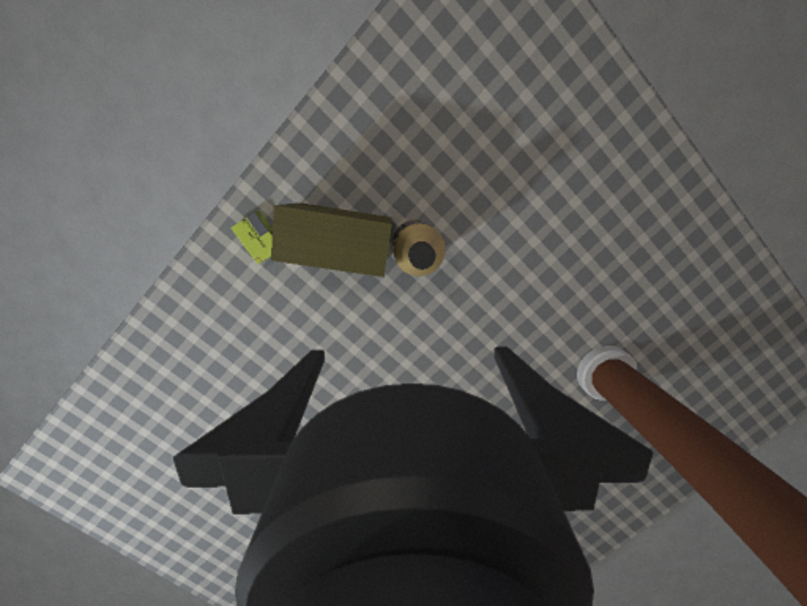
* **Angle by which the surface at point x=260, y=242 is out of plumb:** 90°
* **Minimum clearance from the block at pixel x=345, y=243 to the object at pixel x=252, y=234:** 1.7 cm
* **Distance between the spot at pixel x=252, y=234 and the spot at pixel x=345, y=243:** 17.1 cm
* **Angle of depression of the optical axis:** 73°
